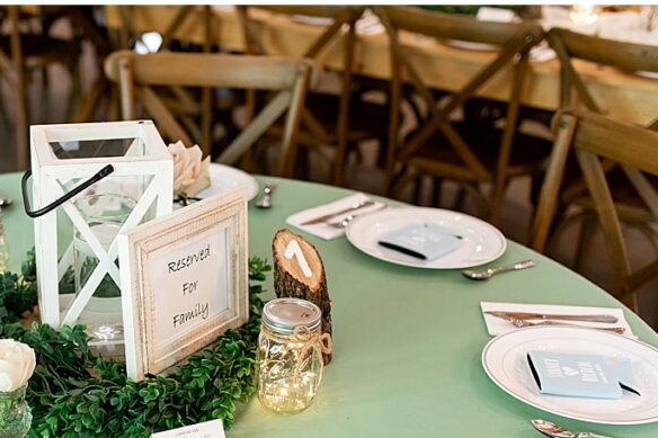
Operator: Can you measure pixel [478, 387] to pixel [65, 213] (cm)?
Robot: 53
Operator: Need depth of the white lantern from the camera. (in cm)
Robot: 164
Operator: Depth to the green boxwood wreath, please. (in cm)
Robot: 163
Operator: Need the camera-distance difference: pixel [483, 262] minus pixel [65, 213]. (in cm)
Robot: 34
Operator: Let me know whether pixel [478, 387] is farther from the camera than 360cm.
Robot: Nope
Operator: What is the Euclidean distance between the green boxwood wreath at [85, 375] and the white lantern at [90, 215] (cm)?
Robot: 19
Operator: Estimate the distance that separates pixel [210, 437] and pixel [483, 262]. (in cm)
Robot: 61
